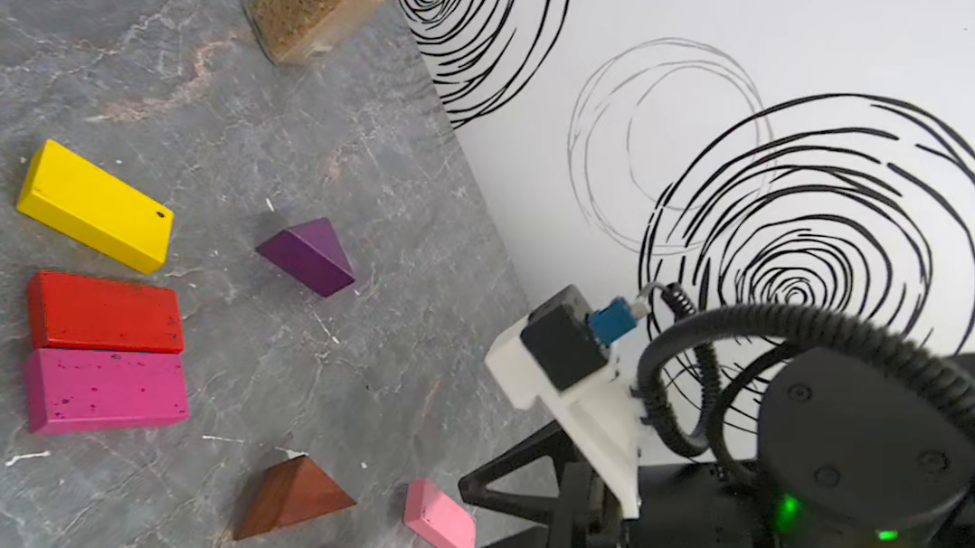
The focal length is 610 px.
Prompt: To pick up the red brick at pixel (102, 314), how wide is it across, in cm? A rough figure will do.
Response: The red brick at pixel (102, 314): about 3 centimetres.

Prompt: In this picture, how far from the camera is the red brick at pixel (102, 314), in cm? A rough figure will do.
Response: Estimated at 26 centimetres.

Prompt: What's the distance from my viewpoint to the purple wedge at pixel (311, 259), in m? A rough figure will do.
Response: The camera is 0.37 metres from the purple wedge at pixel (311, 259).

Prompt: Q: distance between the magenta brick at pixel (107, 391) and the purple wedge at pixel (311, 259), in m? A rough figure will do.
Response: Around 0.15 metres, point to point.

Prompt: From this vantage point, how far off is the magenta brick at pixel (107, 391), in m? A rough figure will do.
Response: Somewhere near 0.25 metres.

